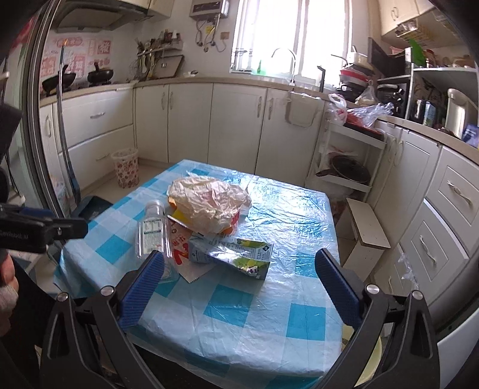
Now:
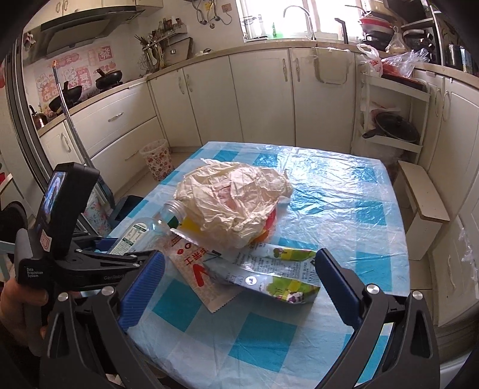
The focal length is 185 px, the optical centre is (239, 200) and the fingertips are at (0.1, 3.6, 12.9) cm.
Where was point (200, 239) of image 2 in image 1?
[188, 224]
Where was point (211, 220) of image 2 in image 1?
[199, 211]
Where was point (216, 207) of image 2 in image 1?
[202, 203]
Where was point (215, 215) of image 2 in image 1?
[202, 208]
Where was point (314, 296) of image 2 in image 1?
[265, 272]
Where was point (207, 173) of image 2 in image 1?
[191, 181]
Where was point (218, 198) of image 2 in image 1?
[202, 198]
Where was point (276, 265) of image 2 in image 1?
[238, 249]
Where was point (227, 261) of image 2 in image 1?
[205, 242]
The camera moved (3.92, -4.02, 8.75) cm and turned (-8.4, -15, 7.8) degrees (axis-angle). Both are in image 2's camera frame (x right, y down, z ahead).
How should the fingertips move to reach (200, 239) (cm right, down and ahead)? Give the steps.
In image 1: (188, 224)
Lens distortion: small
Corrected for the turn = (188, 224) rotated by (8.4, 15, -7.8) degrees = (240, 199)
Parallax in x = 240 − 200 = 40 px
Pixels from centre = 240 − 239 = 1 px
Depth = (focal length × move right − pixels from centre × move ahead) / parallax = (185 × 3.92 − 1 × 8.75) / 40 = (725.2 − 8.75) / 40 = 716.45 / 40 = 17.9 cm
Right of the camera ≈ -3.9 cm
Down from the camera ≈ 3.9 cm
Offset = (right, down, depth) − fingertips = (-3.9, 3.9, 17.9) − (0.1, 3.6, 12.9) = (-4.0, 0.3, 5.0) cm
Between the fingers? no
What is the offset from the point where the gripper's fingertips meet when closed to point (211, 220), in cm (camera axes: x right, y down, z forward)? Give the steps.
In image 1: (199, 211)
Lens distortion: small
Corrected for the turn = (199, 211) rotated by (8.4, 15, -7.8) degrees = (248, 186)
Parallax in x = 248 − 211 = 37 px
Pixels from centre = 248 − 239 = 9 px
Depth = (focal length × move right − pixels from centre × move ahead) / parallax = (185 × 3.92 − 9 × 8.75) / 37 = (725.2 − 78.75) / 37 = 646.45 / 37 = 17.5 cm
Right of the camera = (x − centre x) × depth / focal length = (211 − 239) × 17.5 / 185 = -2.6 cm
Down from the camera = (y − centre y) × depth / focal length = (220 − 200) × 17.5 / 185 = 1.9 cm
Offset = (right, down, depth) − fingertips = (-2.6, 1.9, 17.5) − (0.1, 3.6, 12.9) = (-2.7, -1.7, 4.6) cm
Between the fingers? no
